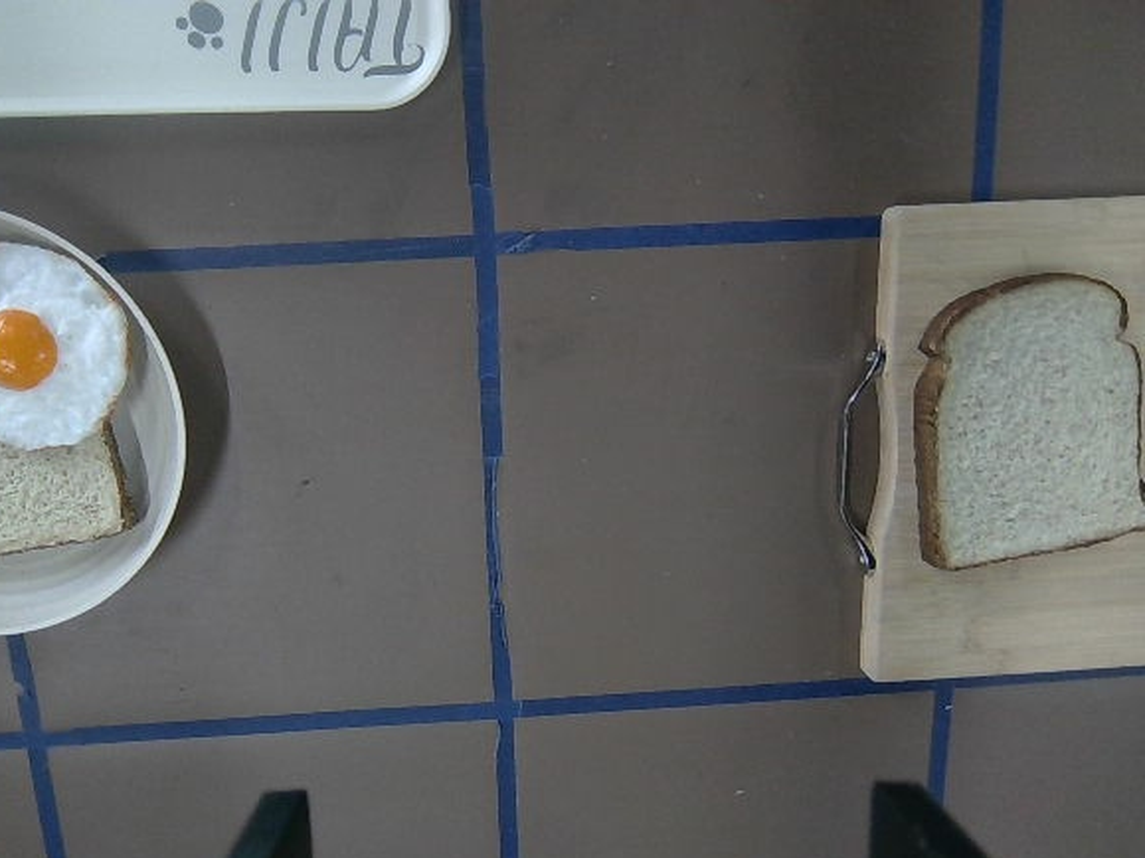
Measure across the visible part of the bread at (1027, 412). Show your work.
Real span ≈ 13.4 cm
Opposite edges: (1021, 276), (1034, 553)
Span in pixels = √((1034 − 1021)² + (553 − 276)²) = 277 px
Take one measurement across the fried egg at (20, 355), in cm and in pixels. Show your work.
Real span ≈ 8.9 cm
Opposite edges: (20, 246), (20, 447)
Span in pixels = 447 − 246 = 201 px
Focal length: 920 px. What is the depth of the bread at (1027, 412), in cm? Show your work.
Distance = focal length × real span ÷ span in pixels = 920 × 13.4 ÷ 277 = 44.5 cm
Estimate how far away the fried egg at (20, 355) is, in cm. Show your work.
Distance = focal length × real span ÷ span in pixels = 920 × 8.9 ÷ 201 = 40.7 cm
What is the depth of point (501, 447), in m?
0.451
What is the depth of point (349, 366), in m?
0.438
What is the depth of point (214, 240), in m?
0.423
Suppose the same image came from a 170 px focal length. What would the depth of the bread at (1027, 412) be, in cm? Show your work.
Distance = focal length × real span ÷ span in pixels = 170 × 13.4 ÷ 277 = 8.2 cm
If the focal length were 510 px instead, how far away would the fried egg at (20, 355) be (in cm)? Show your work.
Distance = focal length × real span ÷ span in pixels = 510 × 8.9 ÷ 201 = 22.6 cm
